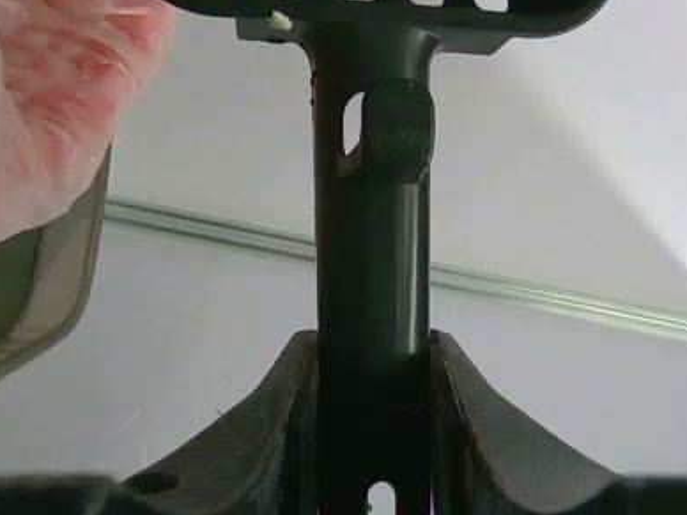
Say the depth of the surface at <679, 402>. Measure in m. 0.873 m
Depth reading at the surface at <165, 278> (m)? 0.859 m
What's the z-distance of the surface at <576, 103> from the camera (m)? 0.794 m
Would you say the surface at <241, 461> is behind the surface at <461, 78>, depth-wise, from the camera's view? No
Depth reading at the surface at <330, 117> (m)? 0.127 m
Along the viewing direction, how far away is the surface at <64, 368> (m)? 0.730 m
